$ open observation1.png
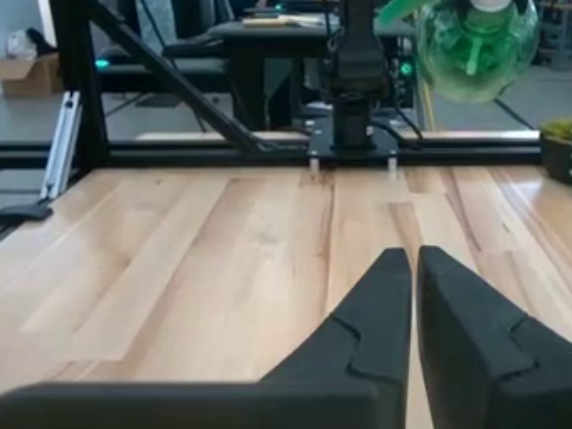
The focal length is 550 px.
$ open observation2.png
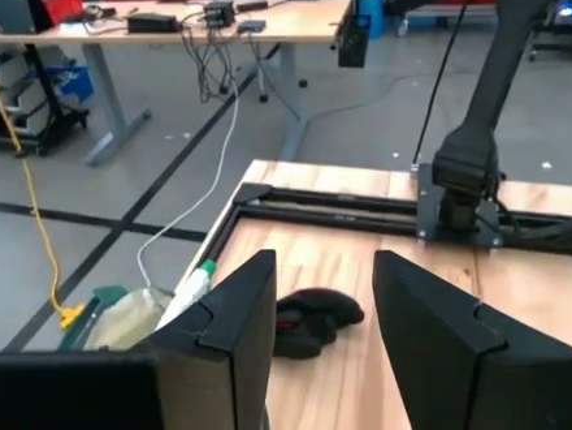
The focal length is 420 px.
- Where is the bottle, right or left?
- left
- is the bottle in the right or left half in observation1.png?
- right
